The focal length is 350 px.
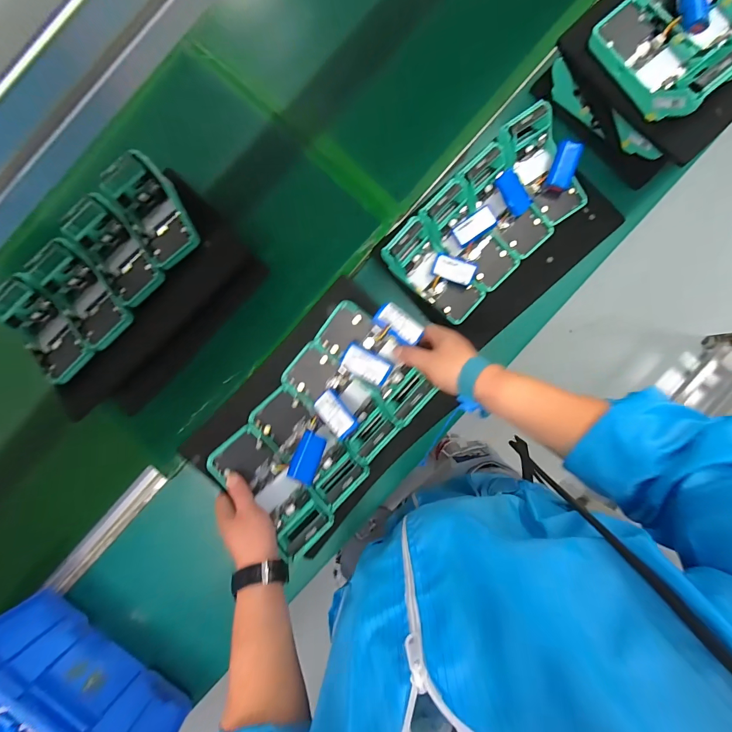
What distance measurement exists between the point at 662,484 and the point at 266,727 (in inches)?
16.33

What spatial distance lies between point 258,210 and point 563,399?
0.53 meters

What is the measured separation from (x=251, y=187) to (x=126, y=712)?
34.14 inches

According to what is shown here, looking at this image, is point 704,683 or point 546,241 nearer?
point 704,683

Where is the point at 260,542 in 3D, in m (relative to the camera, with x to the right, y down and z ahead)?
(-0.131, 0.220, 0.429)

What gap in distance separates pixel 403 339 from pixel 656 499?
293 mm

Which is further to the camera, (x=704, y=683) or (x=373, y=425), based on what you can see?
(x=373, y=425)

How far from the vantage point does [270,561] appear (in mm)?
411

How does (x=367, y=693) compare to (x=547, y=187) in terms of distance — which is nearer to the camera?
(x=367, y=693)

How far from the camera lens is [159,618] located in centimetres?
62.8

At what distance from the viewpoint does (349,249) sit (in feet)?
1.92

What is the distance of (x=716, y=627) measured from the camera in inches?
5.77

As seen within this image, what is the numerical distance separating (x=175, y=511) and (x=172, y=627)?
8.25 inches

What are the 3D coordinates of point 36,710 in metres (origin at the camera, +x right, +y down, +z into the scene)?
(-0.459, 0.481, 0.482)

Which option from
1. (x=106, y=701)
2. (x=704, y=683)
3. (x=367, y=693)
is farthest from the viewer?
(x=106, y=701)

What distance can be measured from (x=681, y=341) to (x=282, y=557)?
1.62 m

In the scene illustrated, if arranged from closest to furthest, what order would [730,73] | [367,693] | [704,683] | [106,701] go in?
1. [704,683]
2. [367,693]
3. [730,73]
4. [106,701]

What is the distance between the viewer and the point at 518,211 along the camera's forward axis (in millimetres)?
552

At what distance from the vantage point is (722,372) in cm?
123.3

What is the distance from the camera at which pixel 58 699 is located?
49.6cm

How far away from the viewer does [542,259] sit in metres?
0.58

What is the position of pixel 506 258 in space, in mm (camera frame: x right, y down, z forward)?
(230, -177, 567)

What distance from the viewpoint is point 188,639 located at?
2.080ft
